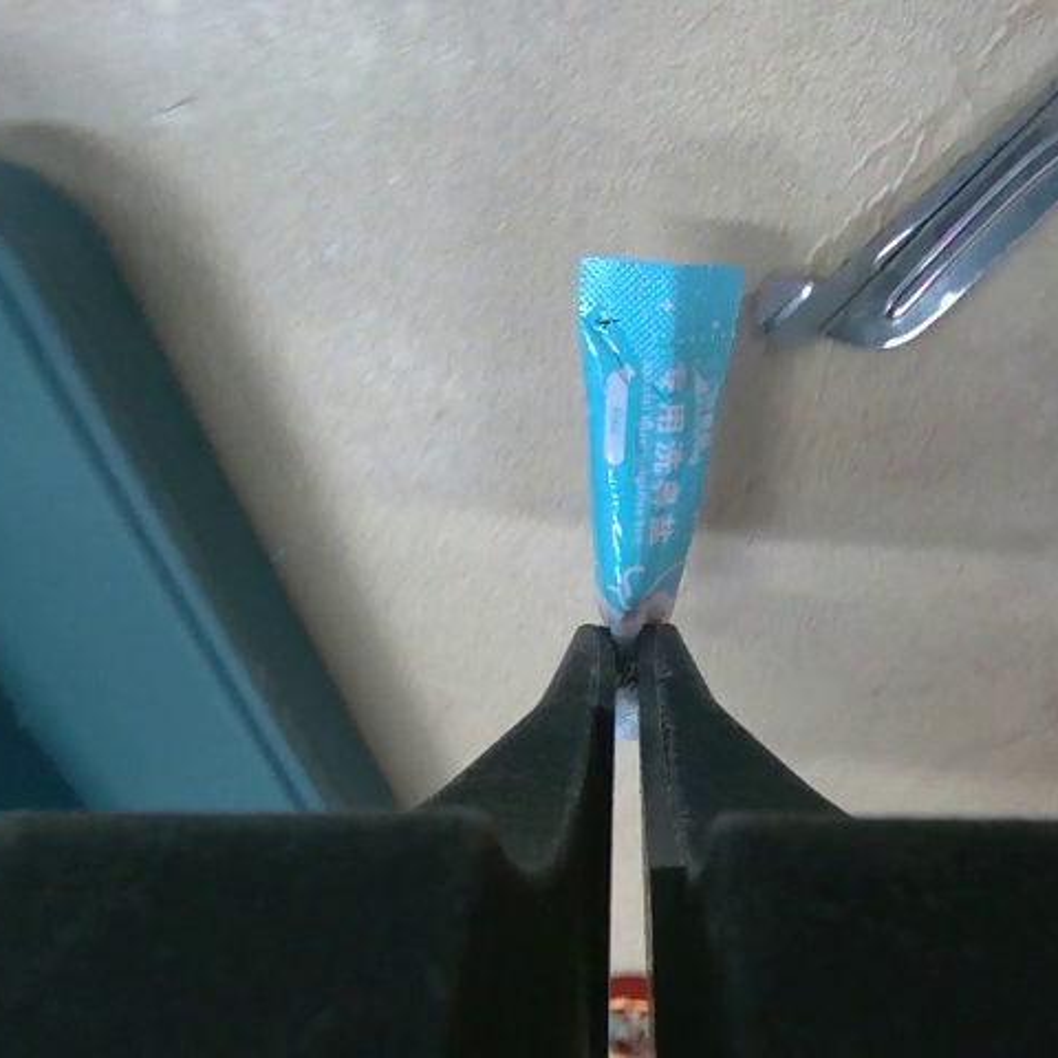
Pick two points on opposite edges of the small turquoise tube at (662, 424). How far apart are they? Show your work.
Physical size ~ 5.0 cm
Edges: (662, 263), (662, 620)
Size in pixels = 620 - 263 = 357 px
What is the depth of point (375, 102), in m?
0.14
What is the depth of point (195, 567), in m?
0.15
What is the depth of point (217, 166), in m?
0.14
